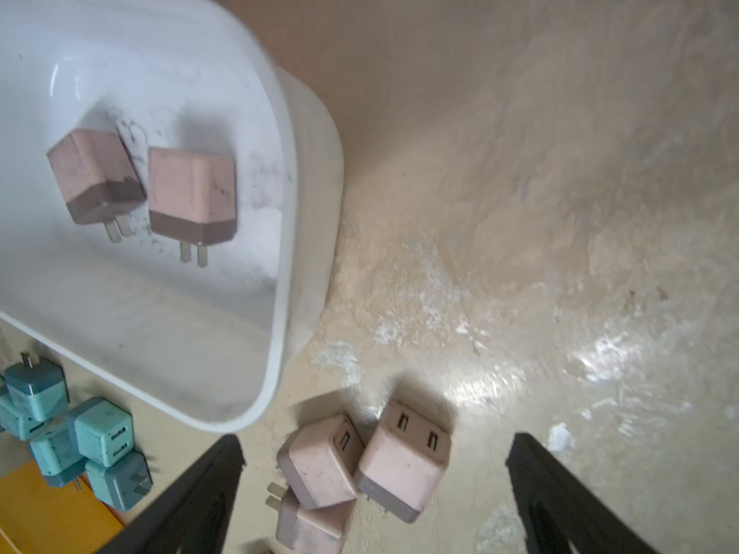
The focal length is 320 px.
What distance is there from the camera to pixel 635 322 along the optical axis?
134 mm

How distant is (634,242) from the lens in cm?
12.8

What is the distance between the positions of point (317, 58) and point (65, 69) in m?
0.184

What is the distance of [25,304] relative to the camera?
0.194 m

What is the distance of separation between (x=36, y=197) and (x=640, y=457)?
38.9cm

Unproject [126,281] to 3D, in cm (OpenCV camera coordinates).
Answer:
(-17.2, 0.3, 23.0)

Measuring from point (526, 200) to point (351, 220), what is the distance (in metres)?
0.085

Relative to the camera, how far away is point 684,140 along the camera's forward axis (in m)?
0.114

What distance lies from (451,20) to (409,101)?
0.106ft

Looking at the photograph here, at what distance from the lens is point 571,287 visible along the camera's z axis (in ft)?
0.460

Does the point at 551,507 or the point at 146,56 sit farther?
the point at 146,56

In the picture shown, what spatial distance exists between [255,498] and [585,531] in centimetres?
27.1

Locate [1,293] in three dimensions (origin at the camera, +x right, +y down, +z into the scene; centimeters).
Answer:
(-21.6, 0.9, 19.2)

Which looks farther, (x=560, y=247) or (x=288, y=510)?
(x=288, y=510)

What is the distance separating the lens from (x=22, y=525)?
1.032 ft

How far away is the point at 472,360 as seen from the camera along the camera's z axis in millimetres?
166

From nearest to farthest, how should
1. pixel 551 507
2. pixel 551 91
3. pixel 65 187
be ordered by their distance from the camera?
pixel 551 507
pixel 551 91
pixel 65 187

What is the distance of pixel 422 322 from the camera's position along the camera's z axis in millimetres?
170

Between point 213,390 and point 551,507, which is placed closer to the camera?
point 551,507

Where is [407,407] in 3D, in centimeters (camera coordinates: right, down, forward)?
(2.2, 7.1, 18.6)

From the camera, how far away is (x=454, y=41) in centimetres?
13.3

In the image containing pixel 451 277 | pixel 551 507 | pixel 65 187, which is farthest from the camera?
pixel 65 187

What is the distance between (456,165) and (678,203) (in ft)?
0.279
